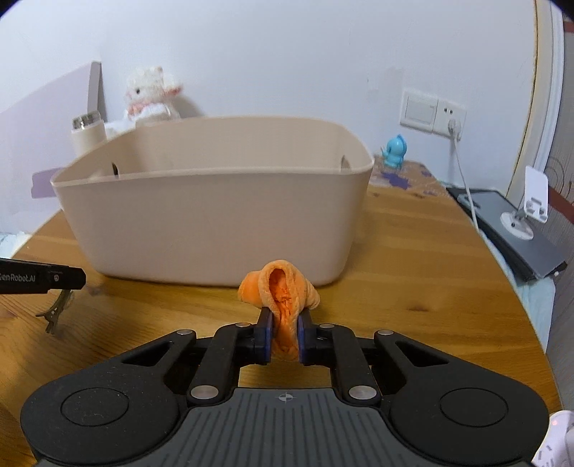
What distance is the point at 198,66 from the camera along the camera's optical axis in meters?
0.50

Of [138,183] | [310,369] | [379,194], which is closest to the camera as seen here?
[138,183]

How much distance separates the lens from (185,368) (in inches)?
2.98

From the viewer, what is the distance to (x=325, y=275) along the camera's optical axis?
0.23 meters

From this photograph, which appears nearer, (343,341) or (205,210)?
(343,341)

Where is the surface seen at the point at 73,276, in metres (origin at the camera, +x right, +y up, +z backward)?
(-0.144, -0.017, -0.140)

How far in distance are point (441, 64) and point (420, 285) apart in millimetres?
543

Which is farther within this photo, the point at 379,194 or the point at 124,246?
the point at 379,194

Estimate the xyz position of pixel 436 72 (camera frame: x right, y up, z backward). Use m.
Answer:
(0.349, 0.416, -0.441)

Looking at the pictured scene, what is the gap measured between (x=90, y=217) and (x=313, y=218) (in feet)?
0.59

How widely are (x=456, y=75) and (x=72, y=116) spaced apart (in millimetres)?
1000

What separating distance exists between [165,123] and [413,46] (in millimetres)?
543

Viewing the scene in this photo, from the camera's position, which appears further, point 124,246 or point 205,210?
point 124,246

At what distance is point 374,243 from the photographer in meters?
0.31

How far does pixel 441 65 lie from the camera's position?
0.43 metres

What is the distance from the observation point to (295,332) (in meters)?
0.12

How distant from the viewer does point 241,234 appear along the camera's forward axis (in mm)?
191

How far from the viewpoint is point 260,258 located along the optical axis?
20.8cm

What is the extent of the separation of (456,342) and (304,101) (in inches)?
21.89

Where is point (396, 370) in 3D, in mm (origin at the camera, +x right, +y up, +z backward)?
(32, -34, -67)

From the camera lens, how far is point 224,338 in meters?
0.09

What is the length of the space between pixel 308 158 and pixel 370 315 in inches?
8.73

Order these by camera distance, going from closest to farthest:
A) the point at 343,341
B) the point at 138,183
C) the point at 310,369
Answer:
the point at 343,341, the point at 138,183, the point at 310,369
